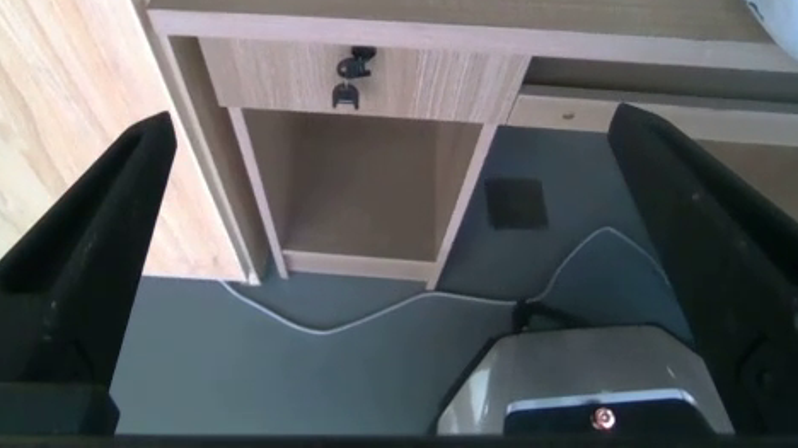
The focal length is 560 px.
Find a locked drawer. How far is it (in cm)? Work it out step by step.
Location: (427, 84)
Endpoints: (210, 72), (516, 90)
Size in pixels = √((516 - 210)² + (90 - 72)²) = 307 px
Actual size ≈ 27.8 cm
Depth = focal length × actual size / size in pixels = 560 × 27.8 / 307 = 50.7 cm
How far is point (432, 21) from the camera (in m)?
0.43
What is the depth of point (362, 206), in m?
0.97
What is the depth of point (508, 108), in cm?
52.6
